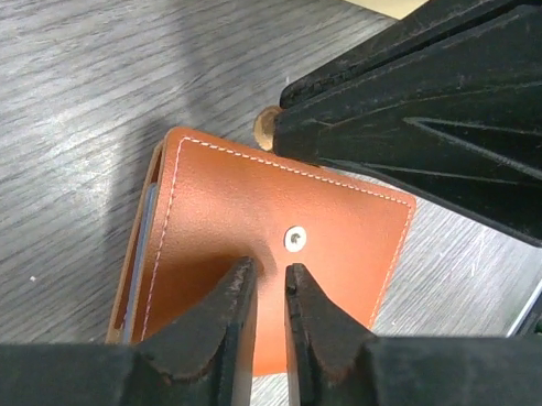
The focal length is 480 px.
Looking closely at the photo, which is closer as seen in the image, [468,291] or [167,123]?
[167,123]

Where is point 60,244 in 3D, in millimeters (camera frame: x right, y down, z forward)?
(-55, 11, 125)

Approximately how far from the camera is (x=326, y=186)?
0.530 feet

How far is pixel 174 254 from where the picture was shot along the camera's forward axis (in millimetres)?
132

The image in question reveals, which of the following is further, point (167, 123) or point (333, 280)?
point (333, 280)

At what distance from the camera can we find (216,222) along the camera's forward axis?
0.14 metres

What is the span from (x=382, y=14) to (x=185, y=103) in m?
0.11

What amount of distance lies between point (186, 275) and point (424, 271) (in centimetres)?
17.6

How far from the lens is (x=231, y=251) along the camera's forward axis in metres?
0.14

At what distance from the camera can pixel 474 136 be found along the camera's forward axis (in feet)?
0.35

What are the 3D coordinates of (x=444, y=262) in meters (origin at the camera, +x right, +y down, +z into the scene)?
(0.105, 0.036, 0.287)

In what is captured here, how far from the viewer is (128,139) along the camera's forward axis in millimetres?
134

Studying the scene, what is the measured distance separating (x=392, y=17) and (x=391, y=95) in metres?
0.11

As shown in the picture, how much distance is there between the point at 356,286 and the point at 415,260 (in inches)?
3.69

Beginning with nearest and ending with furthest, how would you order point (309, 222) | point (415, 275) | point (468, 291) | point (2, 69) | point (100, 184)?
point (2, 69) → point (100, 184) → point (309, 222) → point (415, 275) → point (468, 291)

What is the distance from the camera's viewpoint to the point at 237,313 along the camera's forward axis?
9.8 centimetres

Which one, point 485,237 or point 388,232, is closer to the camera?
point 388,232

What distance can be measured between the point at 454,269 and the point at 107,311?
9.05 inches

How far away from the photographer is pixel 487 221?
0.399 feet

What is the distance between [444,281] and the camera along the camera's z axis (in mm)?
291

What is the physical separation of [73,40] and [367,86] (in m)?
0.07

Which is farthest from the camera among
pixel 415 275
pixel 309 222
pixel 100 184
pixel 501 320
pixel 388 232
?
pixel 501 320

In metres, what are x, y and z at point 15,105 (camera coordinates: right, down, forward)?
(-0.060, -0.023, 0.113)
